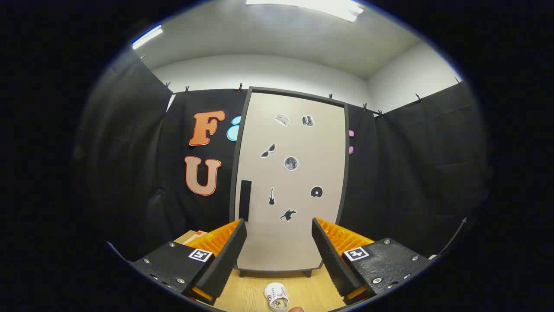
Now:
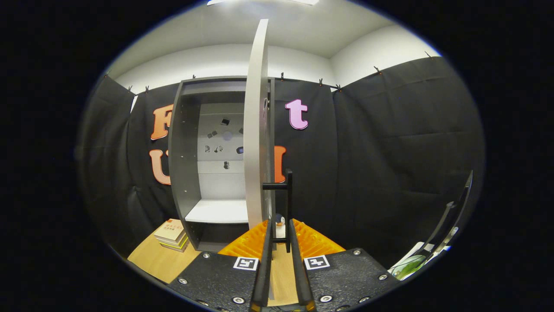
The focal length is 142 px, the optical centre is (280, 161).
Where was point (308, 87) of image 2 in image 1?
[355, 111]
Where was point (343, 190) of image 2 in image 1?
[377, 214]
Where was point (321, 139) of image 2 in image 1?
[364, 165]
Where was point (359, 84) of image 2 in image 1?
[401, 112]
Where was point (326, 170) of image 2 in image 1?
[365, 195]
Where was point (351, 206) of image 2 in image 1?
[382, 230]
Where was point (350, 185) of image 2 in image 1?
[385, 210]
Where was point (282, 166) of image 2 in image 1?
hidden
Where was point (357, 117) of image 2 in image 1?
[397, 145]
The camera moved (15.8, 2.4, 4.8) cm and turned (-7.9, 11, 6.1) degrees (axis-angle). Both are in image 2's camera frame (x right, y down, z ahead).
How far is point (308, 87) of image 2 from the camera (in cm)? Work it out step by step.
Match in image 1: (355, 111)
Lens distortion: too large to triangulate
Depth ≈ 110.8 cm
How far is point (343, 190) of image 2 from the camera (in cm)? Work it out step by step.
Match in image 1: (377, 214)
Lens distortion: too large to triangulate
Depth ≈ 111.0 cm
